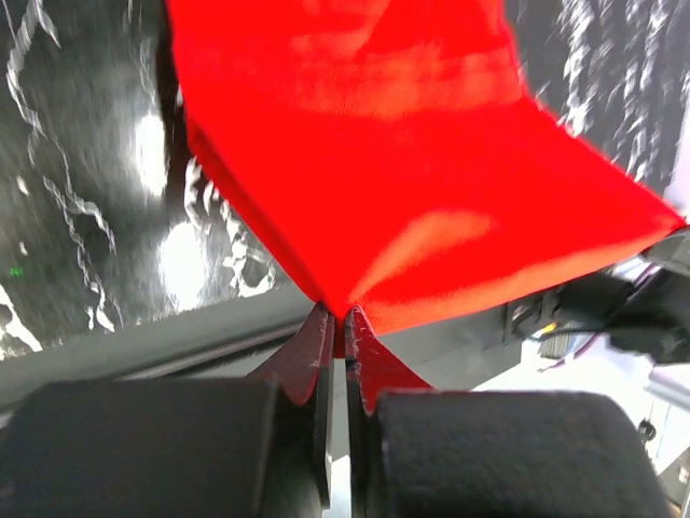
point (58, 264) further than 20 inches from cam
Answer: No
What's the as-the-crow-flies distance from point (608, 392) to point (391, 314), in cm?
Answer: 62.0 centimetres
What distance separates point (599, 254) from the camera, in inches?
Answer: 8.4 inches
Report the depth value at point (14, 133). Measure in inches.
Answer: 7.4 inches
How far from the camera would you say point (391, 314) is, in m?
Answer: 0.153 metres
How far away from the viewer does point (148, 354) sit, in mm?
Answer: 246 millimetres
